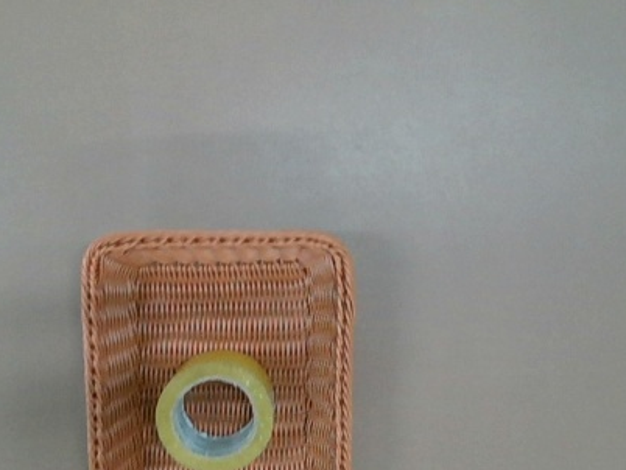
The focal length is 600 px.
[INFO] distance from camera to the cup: no cup in view
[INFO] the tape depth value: 22.0 inches
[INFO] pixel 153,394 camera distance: 23.6 inches
